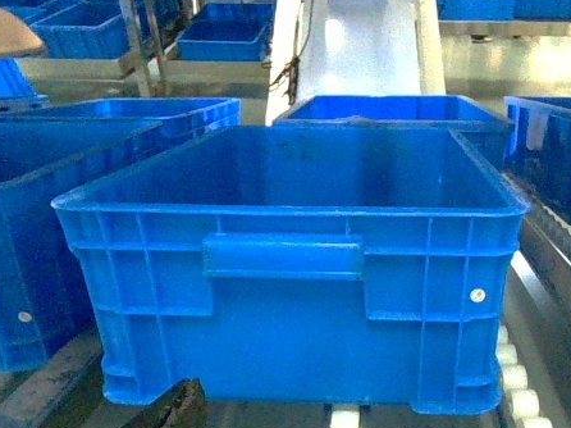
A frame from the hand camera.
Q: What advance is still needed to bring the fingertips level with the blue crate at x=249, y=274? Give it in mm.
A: Around 210 millimetres to go.
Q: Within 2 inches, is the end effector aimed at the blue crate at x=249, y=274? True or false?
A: false
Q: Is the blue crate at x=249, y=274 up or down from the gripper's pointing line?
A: It's down in the gripper's frame.
